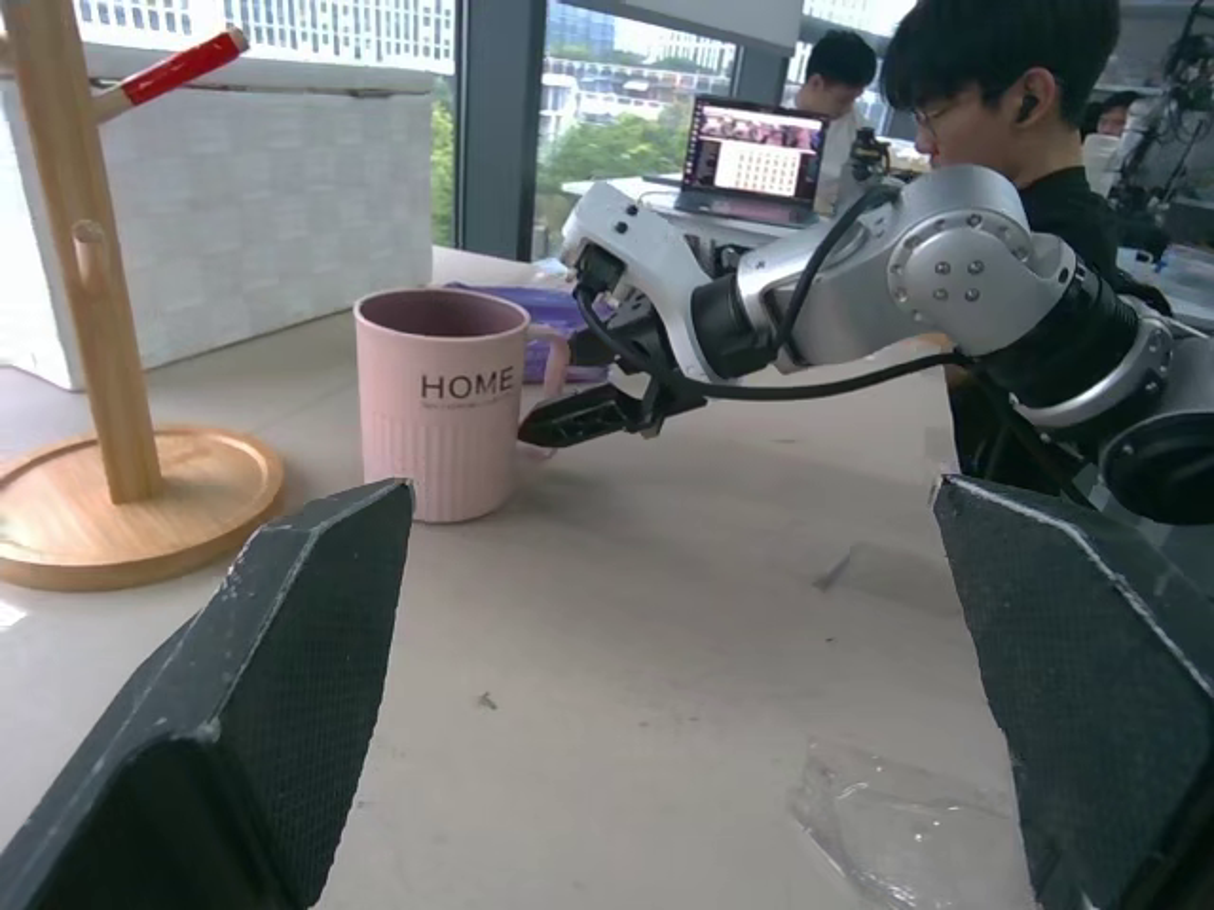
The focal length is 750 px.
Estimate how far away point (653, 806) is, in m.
0.227
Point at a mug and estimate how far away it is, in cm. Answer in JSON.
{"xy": [446, 427], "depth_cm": 30.8}
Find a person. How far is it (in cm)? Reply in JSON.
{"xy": [1006, 114], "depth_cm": 81.2}
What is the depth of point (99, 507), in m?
0.317
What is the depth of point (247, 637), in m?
0.062
